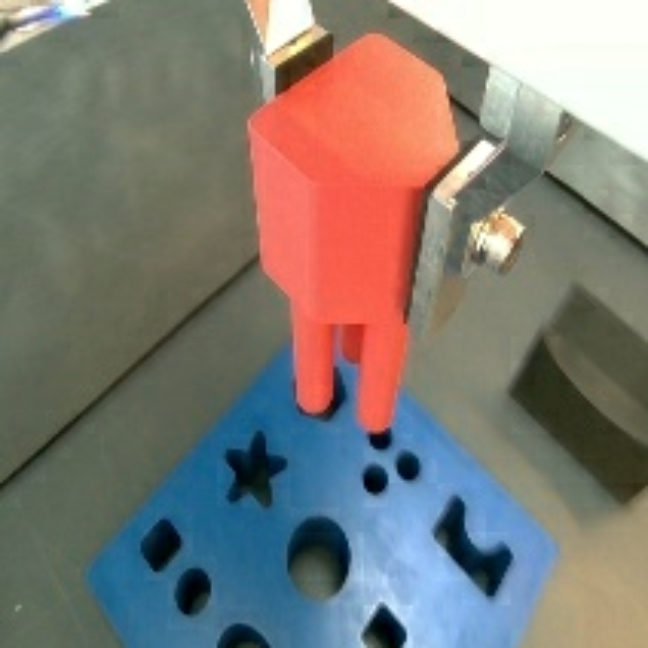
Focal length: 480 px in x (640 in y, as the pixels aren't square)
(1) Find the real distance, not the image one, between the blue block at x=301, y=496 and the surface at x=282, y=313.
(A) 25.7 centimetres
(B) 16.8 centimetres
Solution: (B)
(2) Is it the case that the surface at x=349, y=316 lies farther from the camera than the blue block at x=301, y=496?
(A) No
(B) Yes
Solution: (A)
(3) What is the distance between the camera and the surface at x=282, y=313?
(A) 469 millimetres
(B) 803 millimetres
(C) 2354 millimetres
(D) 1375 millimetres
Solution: (A)
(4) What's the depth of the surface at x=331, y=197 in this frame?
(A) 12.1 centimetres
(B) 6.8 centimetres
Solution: (A)
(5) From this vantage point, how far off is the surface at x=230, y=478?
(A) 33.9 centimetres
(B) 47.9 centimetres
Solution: (A)
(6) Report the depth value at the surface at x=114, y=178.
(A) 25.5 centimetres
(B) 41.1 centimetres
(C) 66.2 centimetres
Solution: (B)
